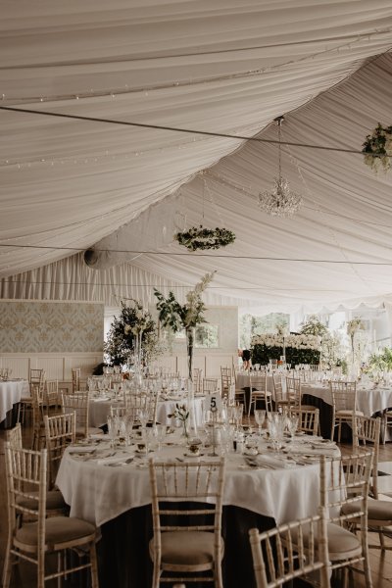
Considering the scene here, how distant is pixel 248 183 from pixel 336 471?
20.0 feet

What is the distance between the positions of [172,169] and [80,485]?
4263mm

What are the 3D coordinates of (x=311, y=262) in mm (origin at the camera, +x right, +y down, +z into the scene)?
(2505, -693, 12141)

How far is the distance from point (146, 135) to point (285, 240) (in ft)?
21.3

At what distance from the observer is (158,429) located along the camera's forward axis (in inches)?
173

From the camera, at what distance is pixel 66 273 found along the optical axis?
52.2 ft

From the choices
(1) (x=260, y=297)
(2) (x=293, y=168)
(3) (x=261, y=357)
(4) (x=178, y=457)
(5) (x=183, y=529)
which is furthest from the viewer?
(1) (x=260, y=297)

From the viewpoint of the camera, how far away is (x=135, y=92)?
138 inches

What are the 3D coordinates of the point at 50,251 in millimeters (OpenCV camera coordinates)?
(-3162, -926, 12125)

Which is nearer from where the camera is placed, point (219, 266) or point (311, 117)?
point (311, 117)

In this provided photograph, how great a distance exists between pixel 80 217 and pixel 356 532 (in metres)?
5.34

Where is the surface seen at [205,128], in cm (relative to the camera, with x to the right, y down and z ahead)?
(9, -157, 530)

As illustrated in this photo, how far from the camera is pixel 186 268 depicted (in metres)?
15.0

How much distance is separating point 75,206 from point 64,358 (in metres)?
9.03

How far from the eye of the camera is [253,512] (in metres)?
3.73

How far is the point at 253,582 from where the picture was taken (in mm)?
3662

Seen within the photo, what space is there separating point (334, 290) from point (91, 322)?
666 centimetres

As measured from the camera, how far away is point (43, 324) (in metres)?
15.2

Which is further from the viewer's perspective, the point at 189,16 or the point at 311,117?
the point at 311,117

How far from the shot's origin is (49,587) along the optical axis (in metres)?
3.93

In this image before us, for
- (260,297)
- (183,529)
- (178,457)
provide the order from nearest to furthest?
(183,529), (178,457), (260,297)

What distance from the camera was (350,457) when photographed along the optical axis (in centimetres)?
353

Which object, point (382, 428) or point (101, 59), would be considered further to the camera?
point (382, 428)
